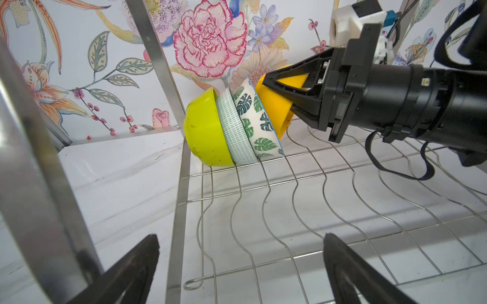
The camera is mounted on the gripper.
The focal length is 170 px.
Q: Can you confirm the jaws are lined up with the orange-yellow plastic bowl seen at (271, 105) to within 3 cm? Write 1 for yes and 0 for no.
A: 0
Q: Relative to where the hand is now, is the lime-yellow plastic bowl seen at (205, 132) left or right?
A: Left.
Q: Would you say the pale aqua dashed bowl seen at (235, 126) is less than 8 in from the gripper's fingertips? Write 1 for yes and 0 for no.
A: 1
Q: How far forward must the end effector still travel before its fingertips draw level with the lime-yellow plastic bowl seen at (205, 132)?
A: Roughly 133 mm.
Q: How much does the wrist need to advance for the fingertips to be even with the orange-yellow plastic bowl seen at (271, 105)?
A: Roughly 156 mm.
